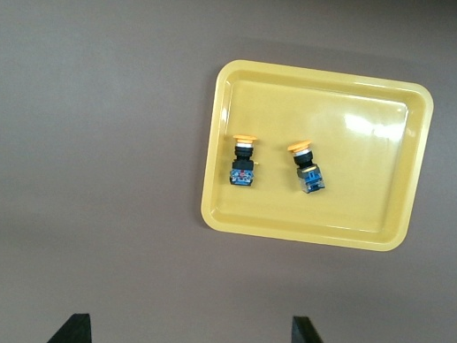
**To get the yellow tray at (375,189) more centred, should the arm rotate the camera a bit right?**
yes

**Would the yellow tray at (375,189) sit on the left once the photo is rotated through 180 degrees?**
yes

